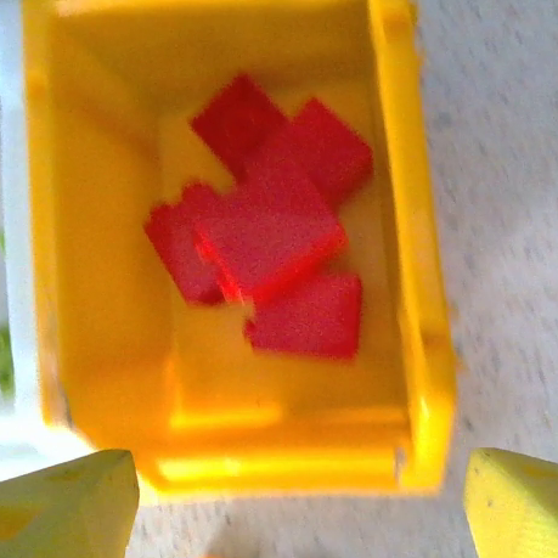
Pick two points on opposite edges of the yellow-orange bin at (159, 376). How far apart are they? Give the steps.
True size ≈ 12.1 cm
Edges: (32, 248), (436, 244)
Apparent size = sqrt((436 - 32)^2 + (248 - 244)^2) = 404 px
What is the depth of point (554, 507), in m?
0.07
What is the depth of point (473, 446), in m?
0.20
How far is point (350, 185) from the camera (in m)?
0.18
